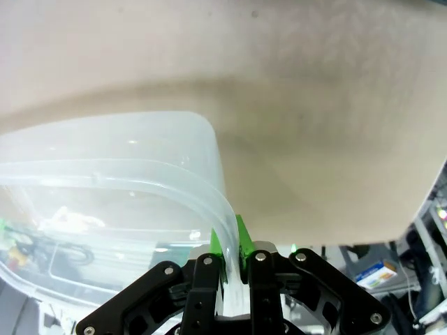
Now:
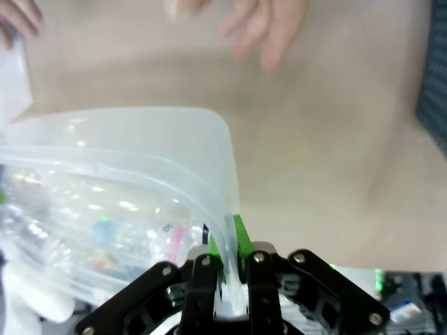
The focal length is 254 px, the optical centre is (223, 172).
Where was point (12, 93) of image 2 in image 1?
out of view
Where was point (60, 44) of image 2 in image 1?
out of view
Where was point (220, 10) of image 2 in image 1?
out of view
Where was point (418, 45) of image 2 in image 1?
out of view
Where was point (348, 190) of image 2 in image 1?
[110, 115]
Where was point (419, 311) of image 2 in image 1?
[394, 274]
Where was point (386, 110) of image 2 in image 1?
out of view
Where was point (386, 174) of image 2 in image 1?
[158, 65]
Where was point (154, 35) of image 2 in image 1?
out of view
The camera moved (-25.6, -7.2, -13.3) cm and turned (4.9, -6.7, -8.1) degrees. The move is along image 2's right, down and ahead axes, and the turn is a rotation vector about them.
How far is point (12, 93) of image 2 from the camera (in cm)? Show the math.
Match in image 1: out of view, so can't triangulate
Estimated depth ≈ 41.8 cm
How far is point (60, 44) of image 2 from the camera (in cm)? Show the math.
Match in image 1: out of view, so can't triangulate
Estimated depth ≈ 33.1 cm
